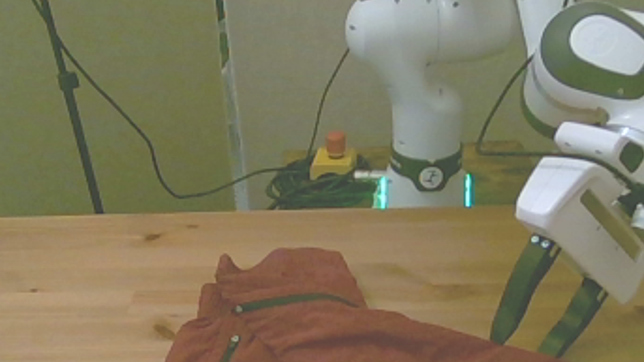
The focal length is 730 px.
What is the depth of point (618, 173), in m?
0.628
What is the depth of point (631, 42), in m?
0.639
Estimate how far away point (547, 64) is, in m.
0.668
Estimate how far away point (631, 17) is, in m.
0.647
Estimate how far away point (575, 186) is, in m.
0.605
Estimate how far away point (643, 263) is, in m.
0.717
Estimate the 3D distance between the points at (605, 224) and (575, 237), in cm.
4.2
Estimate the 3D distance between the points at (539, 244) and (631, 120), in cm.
14.1
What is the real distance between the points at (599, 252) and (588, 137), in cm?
11.0
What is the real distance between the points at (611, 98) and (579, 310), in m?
0.199
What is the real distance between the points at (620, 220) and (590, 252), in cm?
4.7
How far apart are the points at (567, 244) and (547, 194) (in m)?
0.056
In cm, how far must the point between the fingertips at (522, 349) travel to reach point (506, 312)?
5.4
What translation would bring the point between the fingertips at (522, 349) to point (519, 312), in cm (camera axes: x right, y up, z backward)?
-1.5, 3.8, 4.1
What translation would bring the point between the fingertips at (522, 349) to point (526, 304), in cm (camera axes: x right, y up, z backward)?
-0.8, 4.4, 4.0
